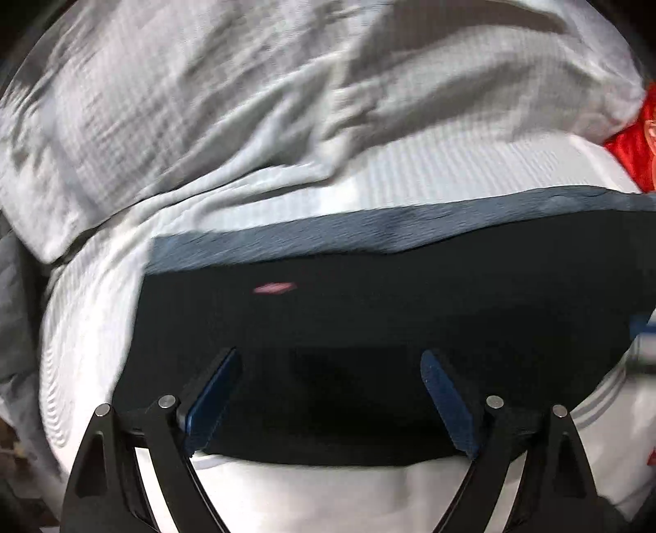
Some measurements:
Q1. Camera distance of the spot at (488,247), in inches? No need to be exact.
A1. 7

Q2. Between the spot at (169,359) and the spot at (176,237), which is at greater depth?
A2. spot at (176,237)

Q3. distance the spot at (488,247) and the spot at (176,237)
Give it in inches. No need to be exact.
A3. 10

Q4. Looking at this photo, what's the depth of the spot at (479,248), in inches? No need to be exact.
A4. 7

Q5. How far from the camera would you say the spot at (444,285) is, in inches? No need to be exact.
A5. 7

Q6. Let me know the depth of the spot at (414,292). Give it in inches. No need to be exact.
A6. 7

